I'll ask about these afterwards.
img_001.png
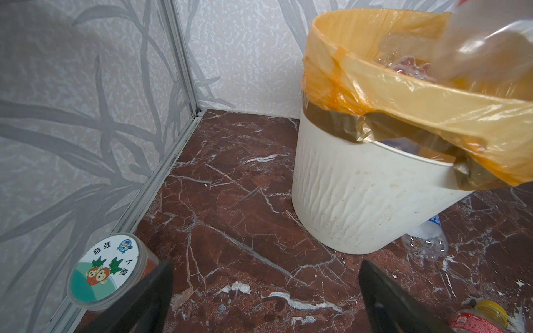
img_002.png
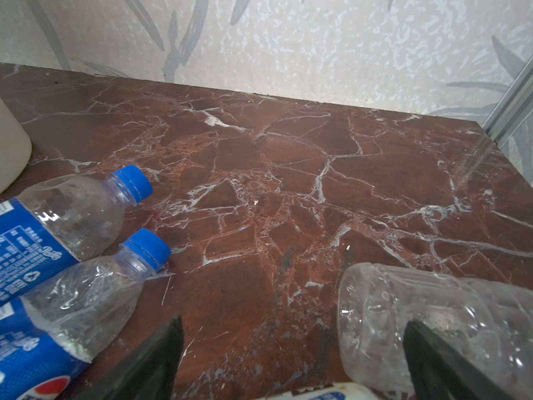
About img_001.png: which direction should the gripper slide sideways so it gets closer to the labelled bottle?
Right
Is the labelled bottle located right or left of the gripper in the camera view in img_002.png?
Left
